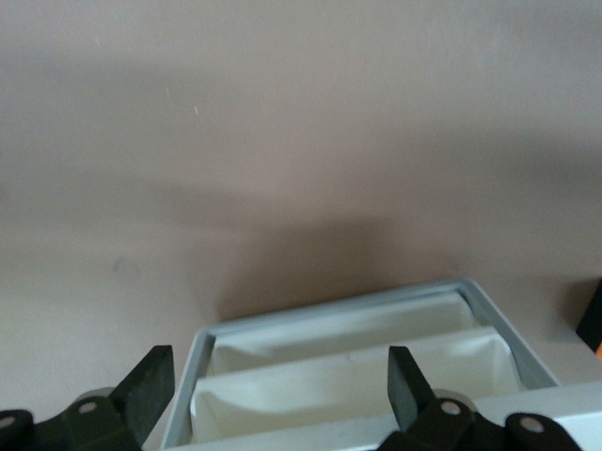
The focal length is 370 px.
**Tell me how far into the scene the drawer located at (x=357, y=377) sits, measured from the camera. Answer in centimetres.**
Roughly 29.6 cm from the viewpoint.

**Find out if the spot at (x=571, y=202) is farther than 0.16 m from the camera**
Yes.

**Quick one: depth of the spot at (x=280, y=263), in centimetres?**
Depth: 35.8 cm.

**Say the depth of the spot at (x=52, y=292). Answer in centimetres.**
About 37.5 cm from the camera.

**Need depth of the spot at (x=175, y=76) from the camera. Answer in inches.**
The spot at (x=175, y=76) sits about 11.1 in away.

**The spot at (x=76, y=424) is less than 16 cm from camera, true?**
Yes.

